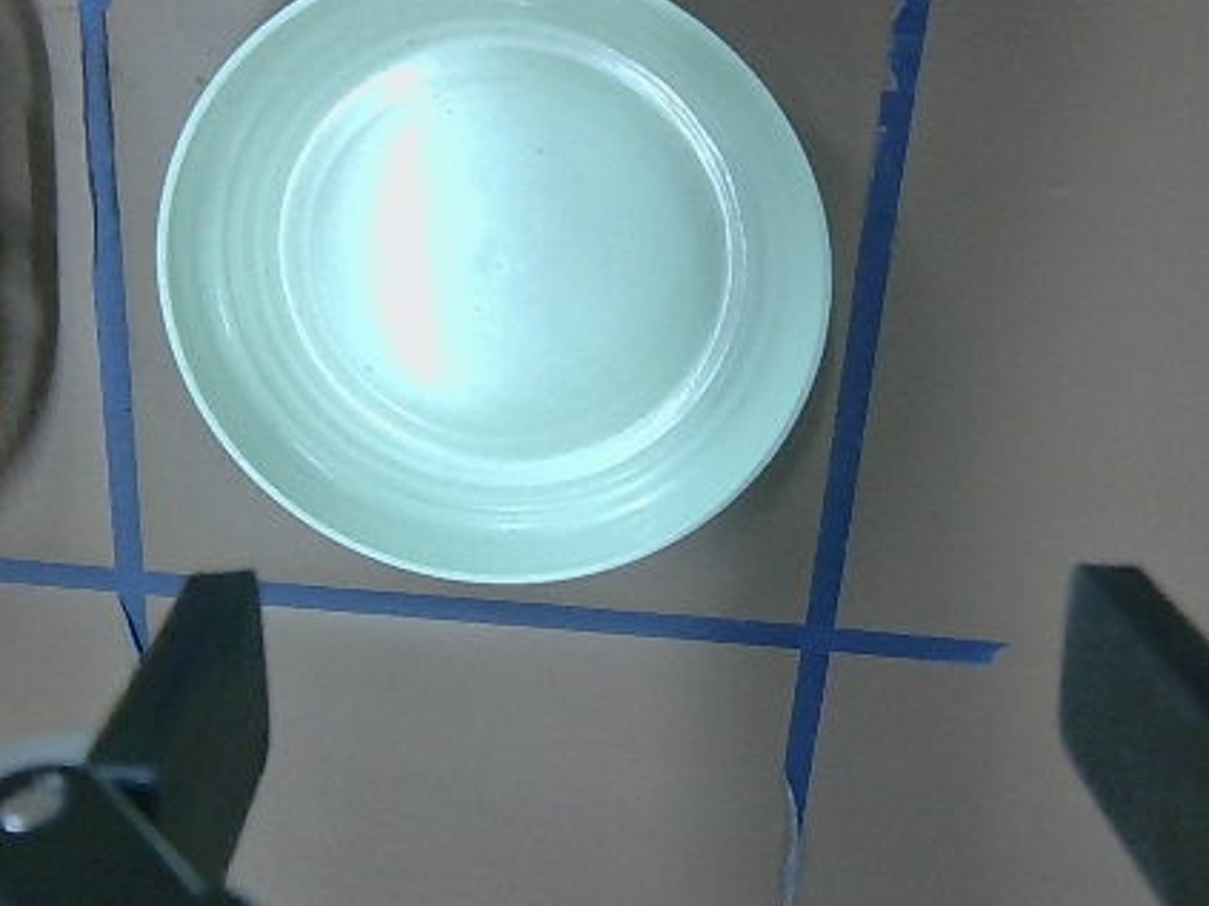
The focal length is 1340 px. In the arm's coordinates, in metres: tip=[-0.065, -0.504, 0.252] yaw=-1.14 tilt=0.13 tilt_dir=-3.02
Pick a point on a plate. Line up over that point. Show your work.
Plate: pixel (495, 232)
Where the gripper would land: (656, 131)
Offset right in the image ≈ -0.049 m
Offset up in the image ≈ -0.032 m
Image right, in the arm's axes = (cos(yaw), sin(yaw)) = (cos(-1.14), sin(-1.14)) = (0.418, -0.909)
Image up, in the arm's axes = (-sin(yaw), cos(yaw)) = (0.909, 0.418)
Move = offset right × image right + offset up × image up = -0.049 × (0.418, -0.909) + (-0.032) × (0.909, 0.418) = (-0.050, 0.031) m
Target = tip + move = (-0.065, -0.504) + (-0.050, 0.031) = (-0.115, -0.473) m
Distance to move = √((-0.050)² + 0.031²) = 0.059 m
Lined up before the move (within 0.02 m)? 0.059 ≥ 0.02, so no
